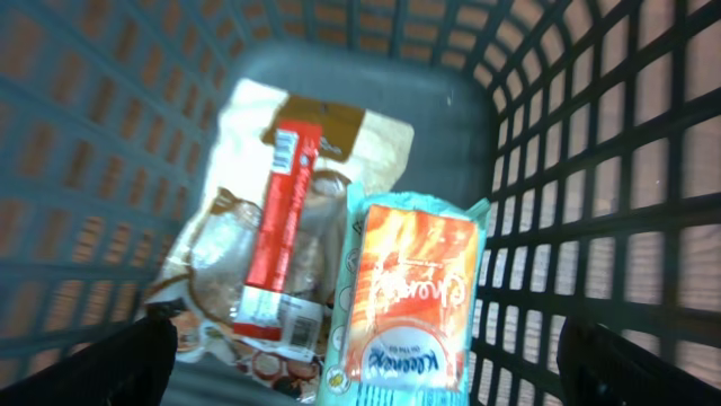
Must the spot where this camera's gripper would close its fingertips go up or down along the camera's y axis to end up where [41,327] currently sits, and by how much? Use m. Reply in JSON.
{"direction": "down", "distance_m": 0.029}

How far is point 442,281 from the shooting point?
16.1 centimetres

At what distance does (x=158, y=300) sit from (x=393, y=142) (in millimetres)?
213

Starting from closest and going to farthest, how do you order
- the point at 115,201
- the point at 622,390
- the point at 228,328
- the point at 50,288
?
the point at 622,390 → the point at 228,328 → the point at 50,288 → the point at 115,201

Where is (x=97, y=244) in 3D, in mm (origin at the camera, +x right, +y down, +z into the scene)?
(-150, 23, 206)

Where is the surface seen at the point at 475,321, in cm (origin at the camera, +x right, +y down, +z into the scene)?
(8.1, 8.4, 25.9)

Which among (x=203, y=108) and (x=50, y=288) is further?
(x=203, y=108)

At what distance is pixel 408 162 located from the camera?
0.991ft

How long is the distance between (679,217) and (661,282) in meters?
0.023

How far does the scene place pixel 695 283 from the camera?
11.4 centimetres

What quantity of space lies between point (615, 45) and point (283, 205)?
214 mm

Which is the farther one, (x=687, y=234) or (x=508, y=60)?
(x=508, y=60)

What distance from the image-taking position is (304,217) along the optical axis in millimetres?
265

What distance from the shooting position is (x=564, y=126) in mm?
205

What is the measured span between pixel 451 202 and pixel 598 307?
0.509 feet

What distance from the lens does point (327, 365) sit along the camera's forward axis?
17.9 cm

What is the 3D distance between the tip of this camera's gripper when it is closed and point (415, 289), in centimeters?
6.9

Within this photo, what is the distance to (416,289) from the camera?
160 millimetres

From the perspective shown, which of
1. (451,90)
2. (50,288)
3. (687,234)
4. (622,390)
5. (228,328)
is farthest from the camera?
(451,90)

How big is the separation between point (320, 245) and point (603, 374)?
0.211 m

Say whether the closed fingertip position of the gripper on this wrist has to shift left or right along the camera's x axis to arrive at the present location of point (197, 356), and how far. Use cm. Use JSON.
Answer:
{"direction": "left", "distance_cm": 3.1}

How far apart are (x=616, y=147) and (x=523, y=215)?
80 mm

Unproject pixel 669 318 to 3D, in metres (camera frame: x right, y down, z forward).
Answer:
(0.102, 0.038, 0.120)

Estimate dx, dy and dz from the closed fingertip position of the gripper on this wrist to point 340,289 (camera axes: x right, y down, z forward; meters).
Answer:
(-0.009, 0.009, 0.087)

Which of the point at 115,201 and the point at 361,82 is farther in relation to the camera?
the point at 361,82

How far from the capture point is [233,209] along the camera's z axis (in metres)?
0.277

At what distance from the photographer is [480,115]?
12.10 inches
